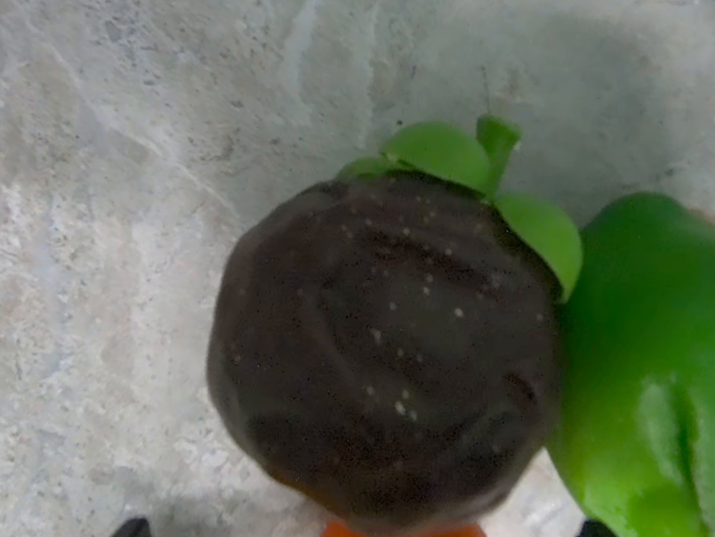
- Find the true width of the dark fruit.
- 6 cm
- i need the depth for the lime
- 10 cm
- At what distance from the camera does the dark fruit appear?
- 8 cm
